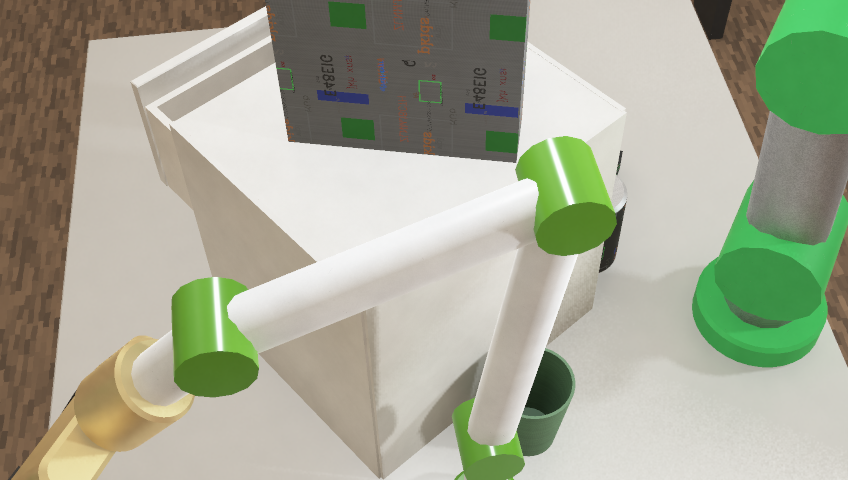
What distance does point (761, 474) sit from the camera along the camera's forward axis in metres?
1.095

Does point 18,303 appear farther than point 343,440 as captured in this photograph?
Yes

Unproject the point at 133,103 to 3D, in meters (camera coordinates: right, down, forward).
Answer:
(-0.382, -0.180, 1.443)

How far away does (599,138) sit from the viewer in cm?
97.9

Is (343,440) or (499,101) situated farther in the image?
(343,440)

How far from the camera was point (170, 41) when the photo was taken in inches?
59.80

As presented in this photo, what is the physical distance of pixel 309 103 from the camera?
92.9 centimetres

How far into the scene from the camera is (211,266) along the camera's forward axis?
1146mm

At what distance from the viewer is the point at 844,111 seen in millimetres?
891

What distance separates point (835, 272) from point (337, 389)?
1.377 m

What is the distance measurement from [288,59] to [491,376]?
0.304 metres

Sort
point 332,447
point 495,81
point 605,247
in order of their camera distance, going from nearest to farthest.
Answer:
point 495,81 → point 332,447 → point 605,247

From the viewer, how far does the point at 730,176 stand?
1.344 m

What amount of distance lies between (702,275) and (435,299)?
0.399 metres

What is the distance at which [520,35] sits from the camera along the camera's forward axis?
0.838 meters

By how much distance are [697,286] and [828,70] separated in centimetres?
38.1

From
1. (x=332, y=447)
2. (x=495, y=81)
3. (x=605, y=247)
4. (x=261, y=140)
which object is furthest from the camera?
(x=605, y=247)

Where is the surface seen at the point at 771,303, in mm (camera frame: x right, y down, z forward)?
(348, 64, 1100)

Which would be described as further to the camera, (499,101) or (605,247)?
(605,247)

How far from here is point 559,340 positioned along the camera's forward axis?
1.199m

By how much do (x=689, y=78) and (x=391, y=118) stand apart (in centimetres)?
65.7

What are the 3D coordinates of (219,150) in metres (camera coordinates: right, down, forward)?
(-0.180, -0.079, 0.966)

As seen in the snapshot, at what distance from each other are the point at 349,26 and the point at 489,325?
341mm
